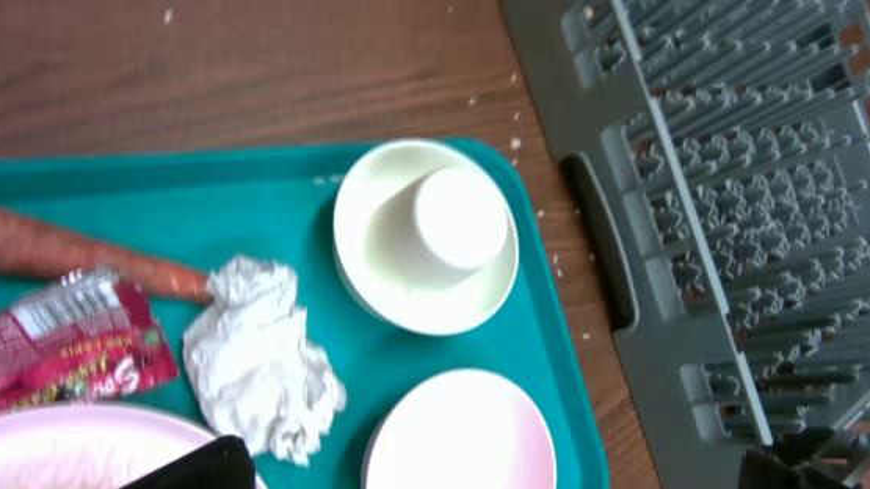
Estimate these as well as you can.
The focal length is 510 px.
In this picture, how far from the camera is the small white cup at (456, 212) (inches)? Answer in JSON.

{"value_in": 10.8}

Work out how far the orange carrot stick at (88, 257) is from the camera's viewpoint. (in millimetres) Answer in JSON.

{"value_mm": 234}

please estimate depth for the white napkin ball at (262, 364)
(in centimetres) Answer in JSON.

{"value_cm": 25.9}

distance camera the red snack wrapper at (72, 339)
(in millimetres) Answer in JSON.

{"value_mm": 227}

